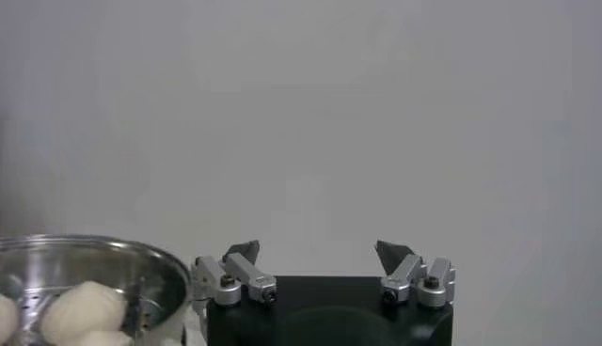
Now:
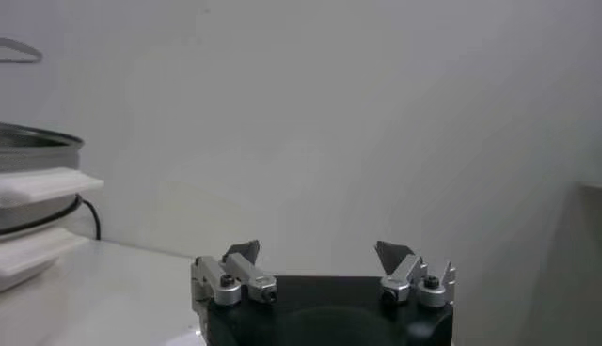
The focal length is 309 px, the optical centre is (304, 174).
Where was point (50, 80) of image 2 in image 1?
[189, 176]
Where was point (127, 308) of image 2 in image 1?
out of view
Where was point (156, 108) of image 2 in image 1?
[275, 211]
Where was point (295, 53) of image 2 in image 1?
[437, 160]
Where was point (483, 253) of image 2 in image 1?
out of view
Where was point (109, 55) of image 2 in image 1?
[237, 156]
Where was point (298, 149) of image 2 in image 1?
hidden
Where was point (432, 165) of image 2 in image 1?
out of view
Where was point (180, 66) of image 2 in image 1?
[301, 169]
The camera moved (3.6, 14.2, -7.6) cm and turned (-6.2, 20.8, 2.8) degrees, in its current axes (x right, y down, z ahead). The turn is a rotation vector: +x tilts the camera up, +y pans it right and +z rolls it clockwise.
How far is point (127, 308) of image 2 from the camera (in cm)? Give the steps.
In image 1: out of view, so can't triangulate
Depth ~ 41.9 cm
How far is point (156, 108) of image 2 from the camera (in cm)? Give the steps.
In image 1: (275, 211)
Lens distortion: small
Without the rotation = (275, 211) rotated by (6.2, -20.8, -2.8) degrees = (154, 184)
Disparity in y = 184 - 108 = 76 px
Pixels from centre = 184 - 174 = 10 px
Depth = (focal length * move down - pixels from centre * move ahead) / disparity = (309 * 14.2 - 10 * (-7.6)) / 76 = (4387.8 - (-76)) / 76 = 4463.8 / 76 = 58.7 cm
